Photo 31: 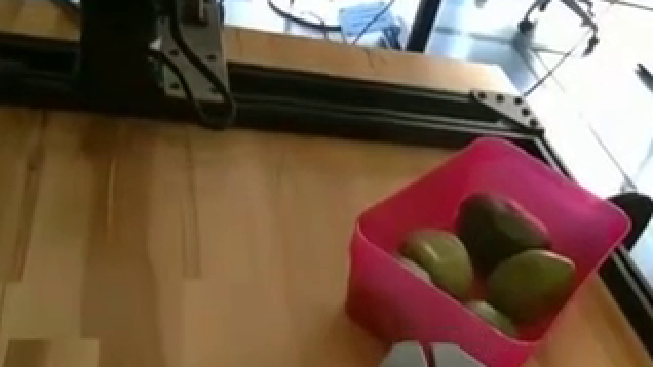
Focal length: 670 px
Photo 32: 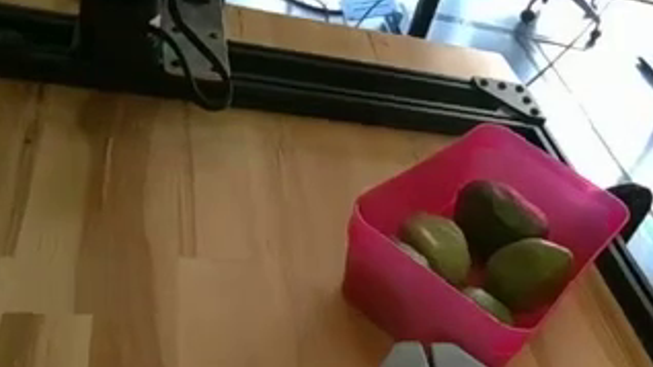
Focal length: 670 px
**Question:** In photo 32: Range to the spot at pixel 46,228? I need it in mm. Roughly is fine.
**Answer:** Depth: 402 millimeters.

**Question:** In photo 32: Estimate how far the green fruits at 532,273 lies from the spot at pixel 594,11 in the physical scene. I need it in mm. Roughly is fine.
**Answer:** Just about 3480 millimeters.

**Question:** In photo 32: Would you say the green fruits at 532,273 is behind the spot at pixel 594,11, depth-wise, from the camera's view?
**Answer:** Nope

